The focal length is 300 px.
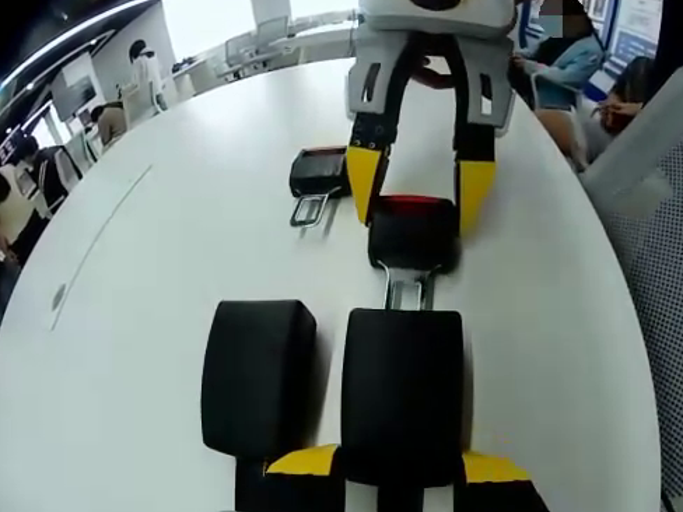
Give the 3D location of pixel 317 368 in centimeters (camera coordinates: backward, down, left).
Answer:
(-14.7, 5.8, 1.4)

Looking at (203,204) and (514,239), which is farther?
(203,204)

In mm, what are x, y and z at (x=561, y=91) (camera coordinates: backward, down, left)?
(-1153, -1034, -1162)

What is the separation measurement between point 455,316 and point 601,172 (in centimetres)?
23.1

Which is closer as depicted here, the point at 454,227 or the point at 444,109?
the point at 454,227

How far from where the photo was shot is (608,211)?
0.182m

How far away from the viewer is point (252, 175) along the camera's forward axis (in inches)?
11.11

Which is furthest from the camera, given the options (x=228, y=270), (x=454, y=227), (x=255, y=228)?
(x=255, y=228)

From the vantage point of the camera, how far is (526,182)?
0.709 feet

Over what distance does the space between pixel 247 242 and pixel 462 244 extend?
0.155m

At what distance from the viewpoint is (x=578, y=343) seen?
0.123 m

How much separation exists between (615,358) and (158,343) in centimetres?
30.3

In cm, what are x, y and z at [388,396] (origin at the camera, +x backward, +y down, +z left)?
(-10.6, 5.5, -1.7)

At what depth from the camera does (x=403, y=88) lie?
0.165 meters

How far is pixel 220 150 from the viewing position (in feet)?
1.141

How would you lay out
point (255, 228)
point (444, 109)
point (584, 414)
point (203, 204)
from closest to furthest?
1. point (584, 414)
2. point (255, 228)
3. point (203, 204)
4. point (444, 109)

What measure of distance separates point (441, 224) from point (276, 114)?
336 millimetres

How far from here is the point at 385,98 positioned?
0.160m

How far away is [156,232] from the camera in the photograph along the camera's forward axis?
264 millimetres

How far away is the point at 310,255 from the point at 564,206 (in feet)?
0.682

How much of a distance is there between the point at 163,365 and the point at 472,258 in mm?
218

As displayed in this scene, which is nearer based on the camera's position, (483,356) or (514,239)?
(483,356)

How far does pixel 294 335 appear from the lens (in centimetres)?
13.2
